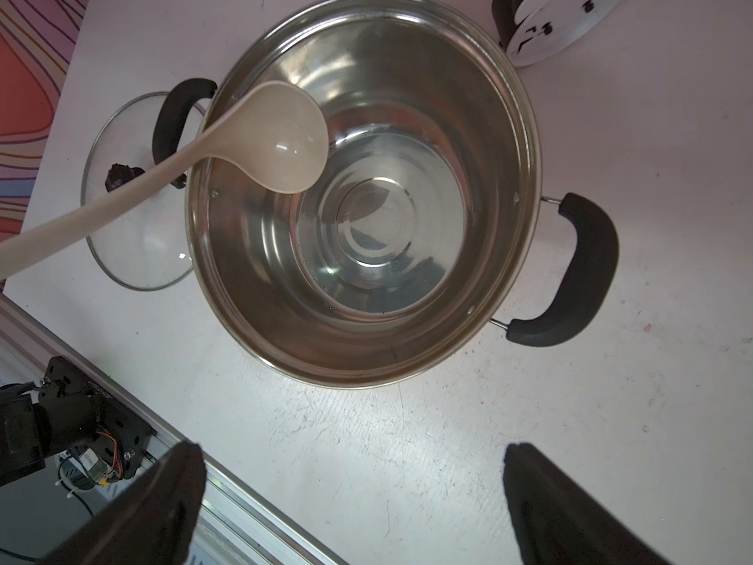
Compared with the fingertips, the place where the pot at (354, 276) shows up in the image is higher.
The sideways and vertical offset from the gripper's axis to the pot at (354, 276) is 0.8 cm to the left and 6.7 cm down.
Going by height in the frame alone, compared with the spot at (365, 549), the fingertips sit higher.
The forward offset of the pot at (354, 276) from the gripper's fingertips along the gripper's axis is 25.4 cm.
